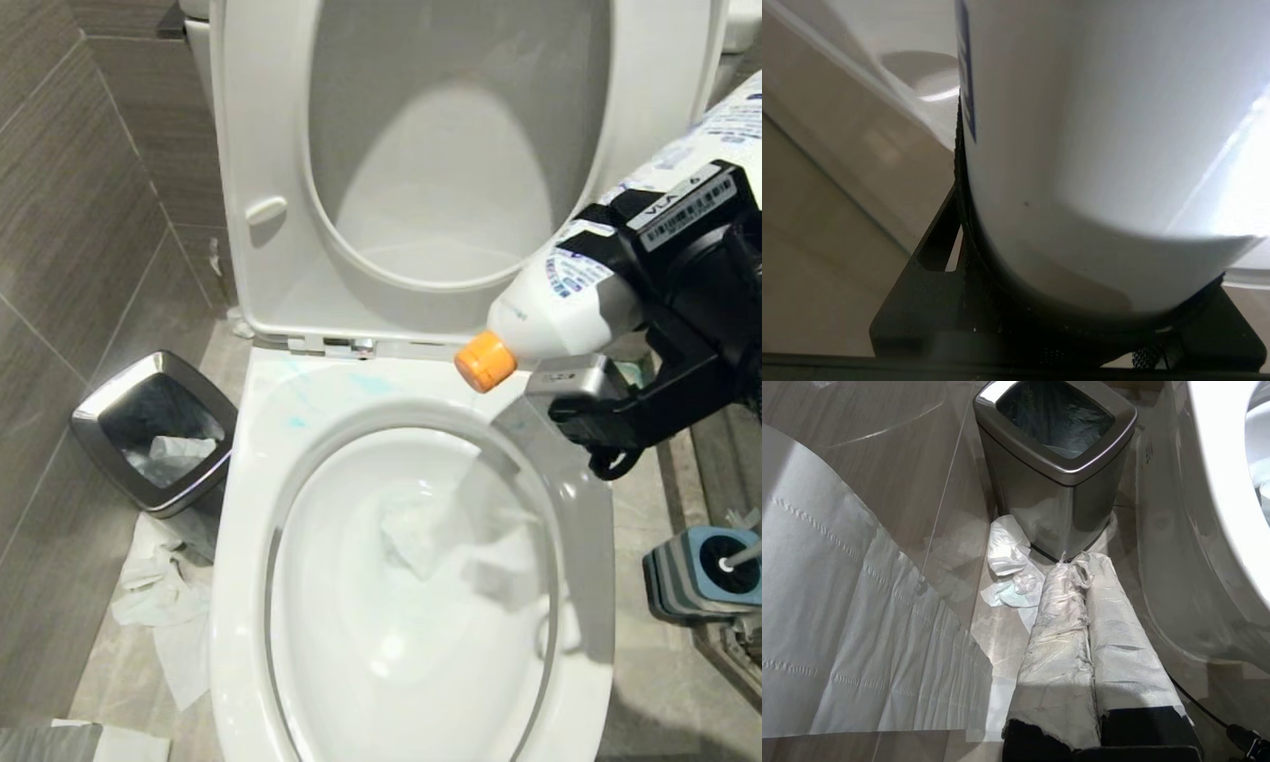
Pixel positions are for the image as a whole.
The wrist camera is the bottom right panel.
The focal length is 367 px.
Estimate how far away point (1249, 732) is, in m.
0.509
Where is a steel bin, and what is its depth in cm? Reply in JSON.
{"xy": [1055, 464], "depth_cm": 50.2}
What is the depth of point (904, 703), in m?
0.232
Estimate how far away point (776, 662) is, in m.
0.125
